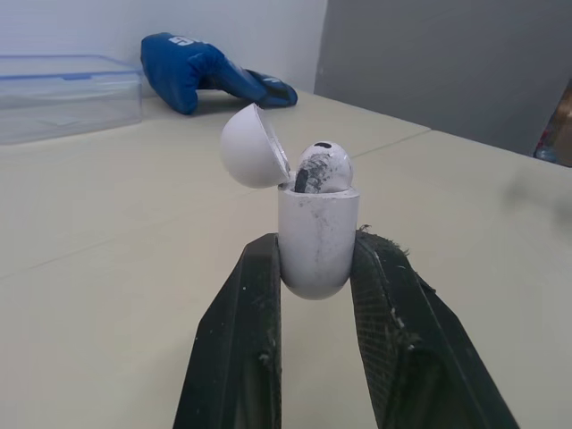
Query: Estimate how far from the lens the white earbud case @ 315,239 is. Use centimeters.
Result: Close to 8.1 centimeters.
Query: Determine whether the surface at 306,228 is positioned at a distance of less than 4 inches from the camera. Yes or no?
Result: Yes.
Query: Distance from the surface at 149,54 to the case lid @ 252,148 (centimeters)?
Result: It's about 63.4 centimeters.
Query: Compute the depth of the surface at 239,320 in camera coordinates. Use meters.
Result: That's 0.063 meters.
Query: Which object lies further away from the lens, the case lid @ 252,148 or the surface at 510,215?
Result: The surface at 510,215 lies farther out.
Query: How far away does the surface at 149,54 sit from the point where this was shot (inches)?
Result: Roughly 23.9 inches.
